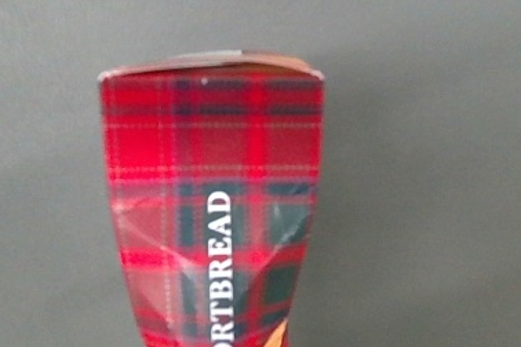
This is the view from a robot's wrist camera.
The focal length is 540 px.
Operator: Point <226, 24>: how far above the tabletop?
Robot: About 0 millimeters.
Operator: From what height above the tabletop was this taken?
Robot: About 335 millimeters.
